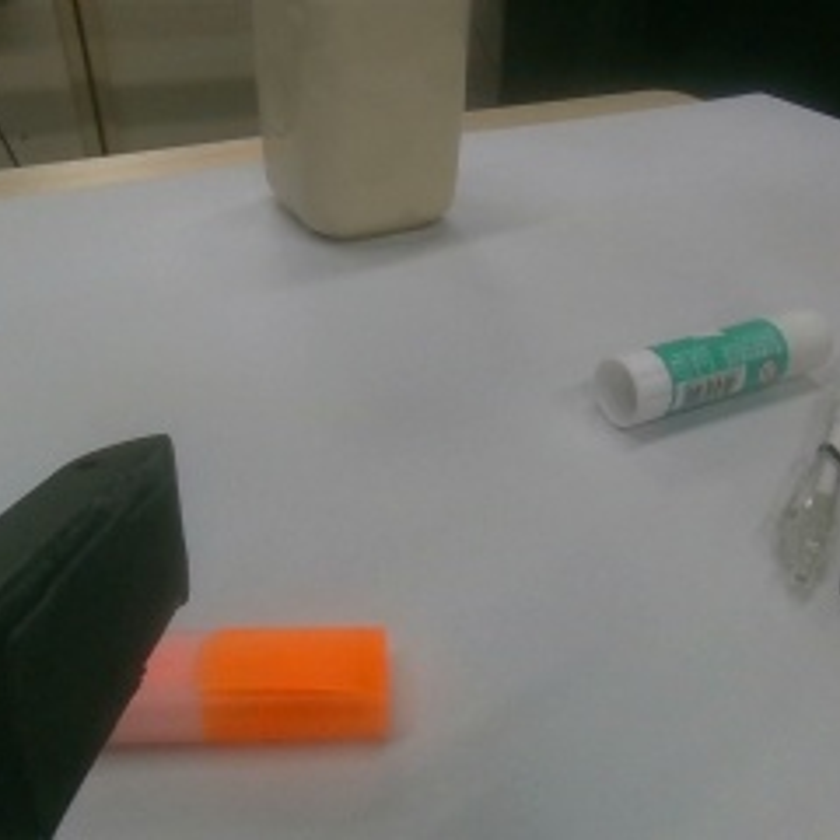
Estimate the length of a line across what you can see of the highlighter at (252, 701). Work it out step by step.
Physical size ≈ 2.6 cm
Endpoints: (252, 628), (252, 747)
Size in pixels = 747 − 628 = 119 px
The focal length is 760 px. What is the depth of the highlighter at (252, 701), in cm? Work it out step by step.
Distance from the camera = focal length × physical size ÷ size in pixels = 760 × 2.6 ÷ 119 = 16.6 cm
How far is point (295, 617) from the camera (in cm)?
19.7
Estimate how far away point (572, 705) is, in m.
0.183
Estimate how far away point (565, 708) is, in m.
0.183
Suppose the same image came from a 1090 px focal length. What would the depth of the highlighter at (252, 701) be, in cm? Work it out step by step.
Distance from the camera = focal length × physical size ÷ size in pixels = 1090 × 2.6 ÷ 119 = 23.8 cm
